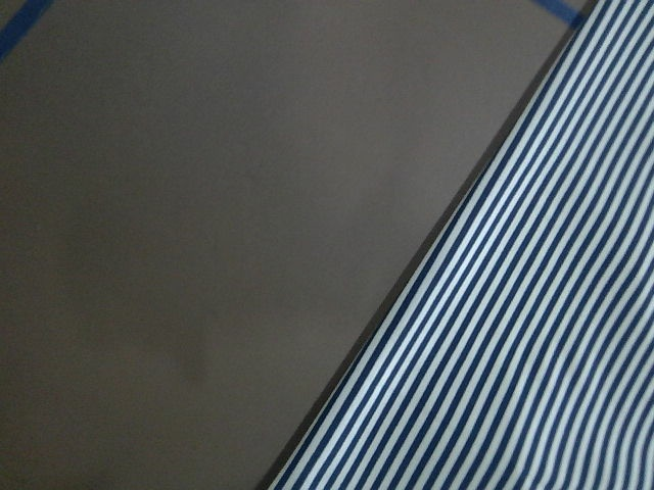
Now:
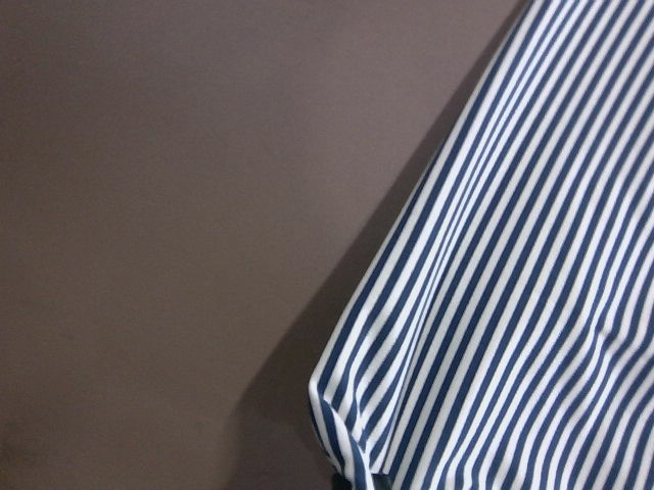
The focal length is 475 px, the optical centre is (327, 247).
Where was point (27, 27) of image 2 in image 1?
out of view
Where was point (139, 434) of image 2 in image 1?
out of view
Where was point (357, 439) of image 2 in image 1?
out of view
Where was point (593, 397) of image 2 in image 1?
out of view
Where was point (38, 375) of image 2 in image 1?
out of view
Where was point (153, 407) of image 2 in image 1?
out of view
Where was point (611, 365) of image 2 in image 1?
out of view
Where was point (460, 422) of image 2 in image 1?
out of view
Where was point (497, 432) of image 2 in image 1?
out of view
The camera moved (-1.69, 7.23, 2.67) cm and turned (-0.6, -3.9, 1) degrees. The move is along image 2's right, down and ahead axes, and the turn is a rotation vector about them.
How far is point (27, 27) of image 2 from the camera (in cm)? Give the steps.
Match in image 1: out of view, so can't triangulate
Depth by eye ≈ 19.8 cm
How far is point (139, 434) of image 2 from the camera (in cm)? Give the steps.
Match in image 1: out of view, so can't triangulate
Depth by eye ≈ 18.3 cm
